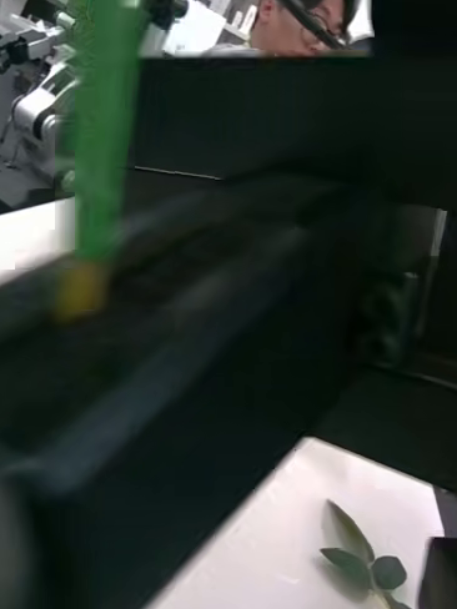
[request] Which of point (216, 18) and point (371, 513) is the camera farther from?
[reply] point (216, 18)
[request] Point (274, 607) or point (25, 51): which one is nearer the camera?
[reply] point (274, 607)
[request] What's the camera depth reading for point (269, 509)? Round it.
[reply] approx. 19 inches
